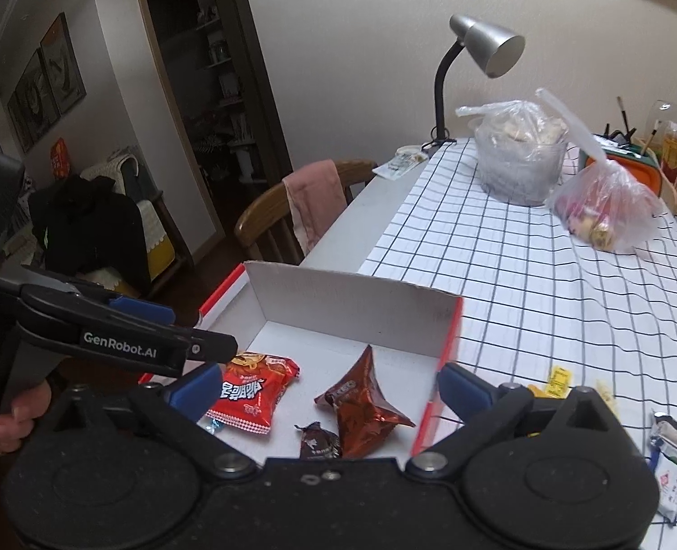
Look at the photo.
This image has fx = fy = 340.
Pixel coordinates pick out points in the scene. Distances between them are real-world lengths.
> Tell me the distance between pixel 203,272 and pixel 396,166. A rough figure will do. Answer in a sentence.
The vector from pixel 203,272 to pixel 396,166 has a length of 154 centimetres.
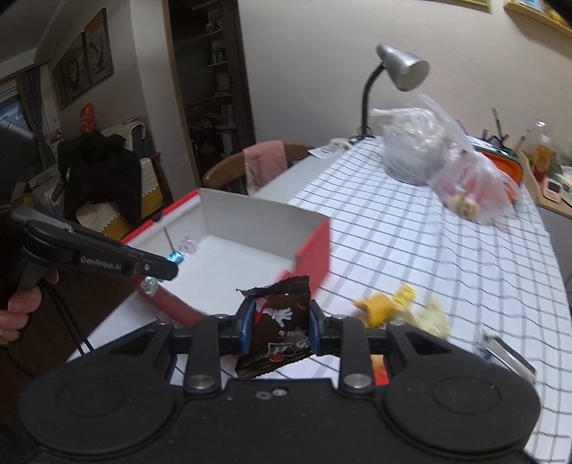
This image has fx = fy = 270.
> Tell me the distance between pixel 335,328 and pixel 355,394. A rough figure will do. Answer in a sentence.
The vector from pixel 335,328 to pixel 355,394 has a length of 4 centimetres.
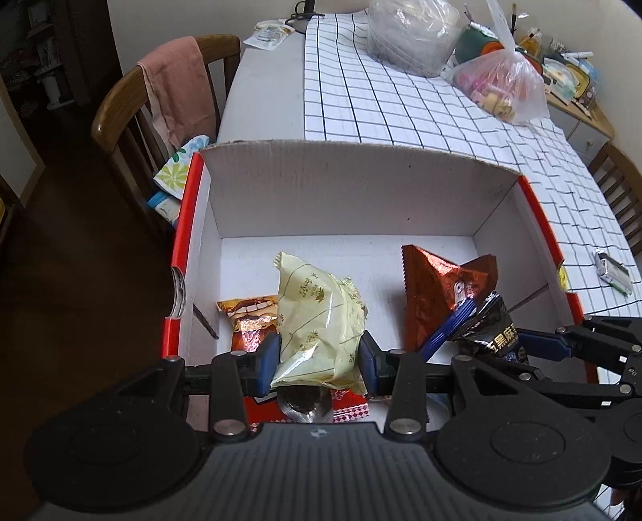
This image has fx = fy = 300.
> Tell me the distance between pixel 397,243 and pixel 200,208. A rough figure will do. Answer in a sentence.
The vector from pixel 397,243 to pixel 200,208 has a length of 19 centimetres.
